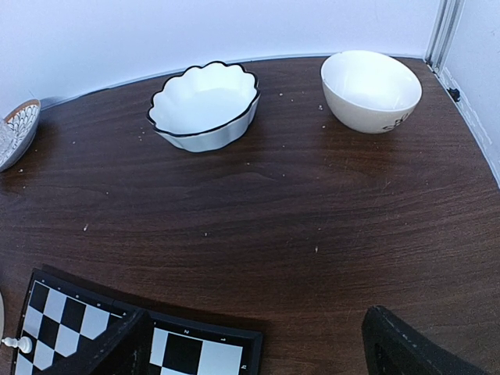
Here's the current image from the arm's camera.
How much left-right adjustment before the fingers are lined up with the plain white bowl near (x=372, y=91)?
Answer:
15.0 cm to the right.
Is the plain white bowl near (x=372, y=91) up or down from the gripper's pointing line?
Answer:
Up.
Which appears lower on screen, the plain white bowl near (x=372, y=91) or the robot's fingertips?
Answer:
The robot's fingertips.
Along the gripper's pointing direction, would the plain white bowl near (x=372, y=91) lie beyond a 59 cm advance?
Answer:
No.
